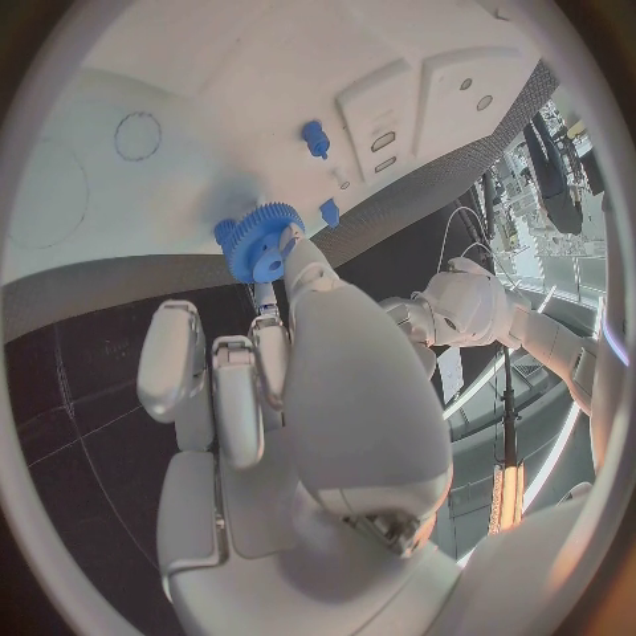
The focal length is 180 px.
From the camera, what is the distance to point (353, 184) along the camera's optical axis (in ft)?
0.611

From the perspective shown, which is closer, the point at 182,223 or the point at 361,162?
the point at 182,223

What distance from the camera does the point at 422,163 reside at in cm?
18.4

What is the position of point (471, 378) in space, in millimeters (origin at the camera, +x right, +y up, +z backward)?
(1201, -369, -1012)

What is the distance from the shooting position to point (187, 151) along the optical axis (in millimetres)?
66

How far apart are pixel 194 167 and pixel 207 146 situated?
0.014 meters

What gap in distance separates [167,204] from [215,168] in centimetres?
3.9

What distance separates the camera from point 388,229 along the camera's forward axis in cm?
48.9

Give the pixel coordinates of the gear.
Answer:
[260,240]

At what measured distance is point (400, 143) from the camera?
12.6cm

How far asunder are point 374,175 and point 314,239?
0.148 meters

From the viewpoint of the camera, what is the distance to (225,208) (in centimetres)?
12.7

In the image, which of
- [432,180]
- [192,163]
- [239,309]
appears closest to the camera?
[192,163]

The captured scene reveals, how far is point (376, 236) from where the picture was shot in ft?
1.661

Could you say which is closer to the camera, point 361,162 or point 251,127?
point 251,127

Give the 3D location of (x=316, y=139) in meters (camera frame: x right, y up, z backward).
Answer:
(0.002, 0.091, -0.093)

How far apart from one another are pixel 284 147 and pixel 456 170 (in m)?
0.344

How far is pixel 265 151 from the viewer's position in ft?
0.319
